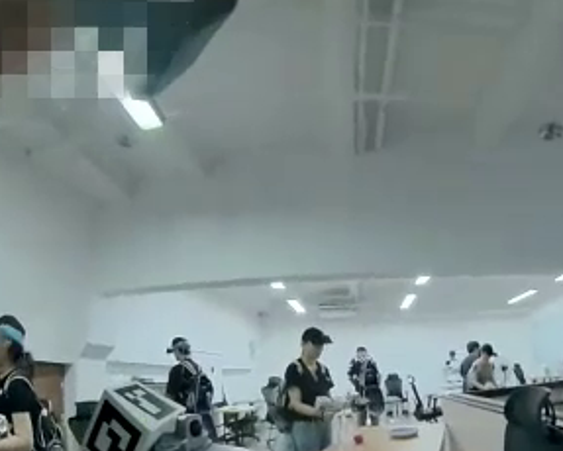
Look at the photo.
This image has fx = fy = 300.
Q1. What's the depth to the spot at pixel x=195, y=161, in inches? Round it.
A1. about 128 in

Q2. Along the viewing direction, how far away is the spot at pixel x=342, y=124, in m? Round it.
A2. about 2.69 m

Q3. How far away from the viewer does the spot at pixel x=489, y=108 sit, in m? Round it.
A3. about 2.27 m

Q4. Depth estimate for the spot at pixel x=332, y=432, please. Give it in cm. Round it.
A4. about 176 cm

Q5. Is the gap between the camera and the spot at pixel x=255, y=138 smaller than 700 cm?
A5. yes

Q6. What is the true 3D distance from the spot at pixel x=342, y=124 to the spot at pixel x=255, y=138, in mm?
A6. about 813 mm

